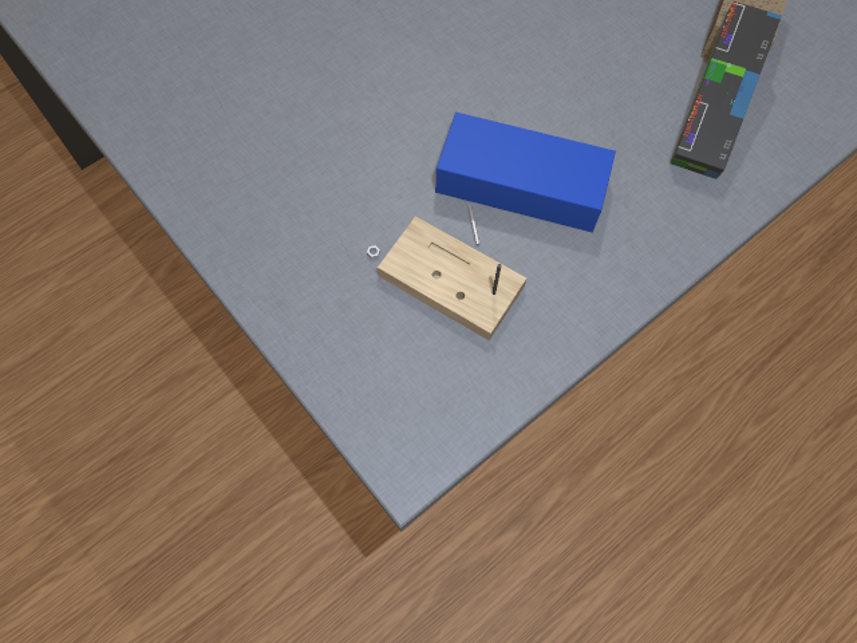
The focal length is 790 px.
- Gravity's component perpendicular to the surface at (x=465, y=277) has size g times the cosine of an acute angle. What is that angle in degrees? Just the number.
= 0
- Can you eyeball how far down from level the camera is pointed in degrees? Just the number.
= 67
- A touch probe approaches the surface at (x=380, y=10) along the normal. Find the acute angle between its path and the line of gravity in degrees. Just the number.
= 0
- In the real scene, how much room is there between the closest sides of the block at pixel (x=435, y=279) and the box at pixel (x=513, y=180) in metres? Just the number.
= 0.049
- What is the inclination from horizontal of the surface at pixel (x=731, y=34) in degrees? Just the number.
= 18
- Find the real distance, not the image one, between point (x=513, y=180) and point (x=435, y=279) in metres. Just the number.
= 0.140
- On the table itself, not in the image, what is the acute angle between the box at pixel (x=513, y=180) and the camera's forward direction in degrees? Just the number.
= 75
